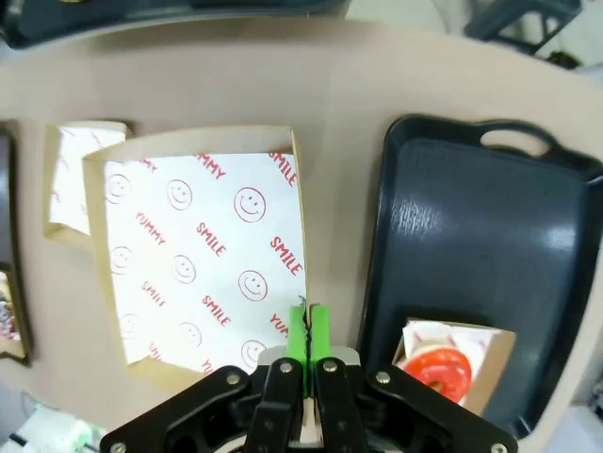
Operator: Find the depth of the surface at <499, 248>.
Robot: around 0.327 meters
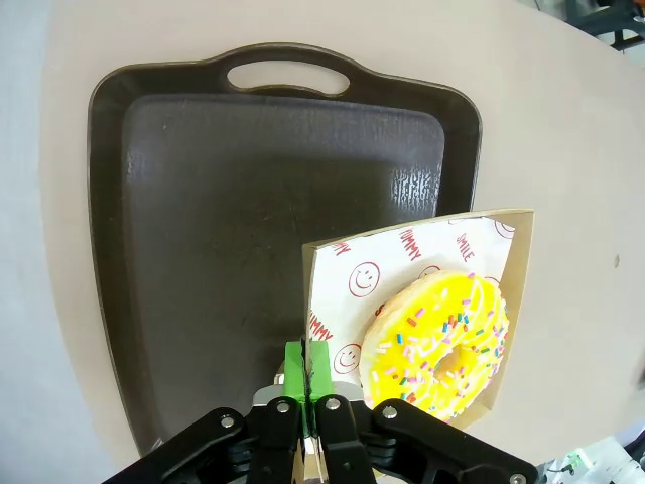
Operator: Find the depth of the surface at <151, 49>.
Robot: around 0.232 meters
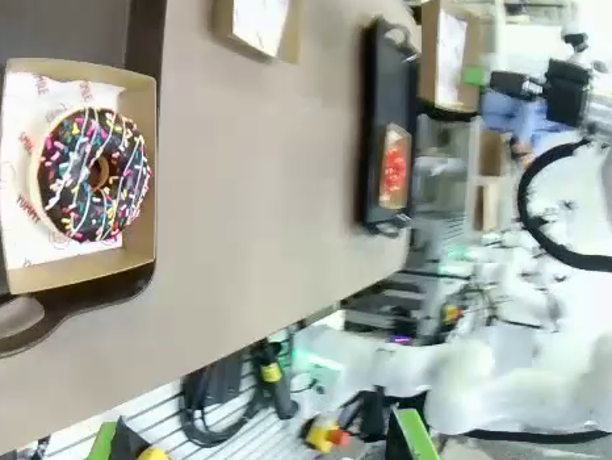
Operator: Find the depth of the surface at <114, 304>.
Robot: around 0.343 meters
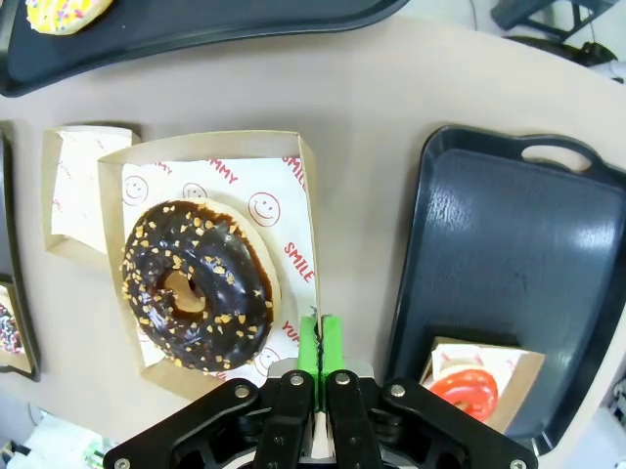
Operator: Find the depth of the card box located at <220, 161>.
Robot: around 0.160 meters
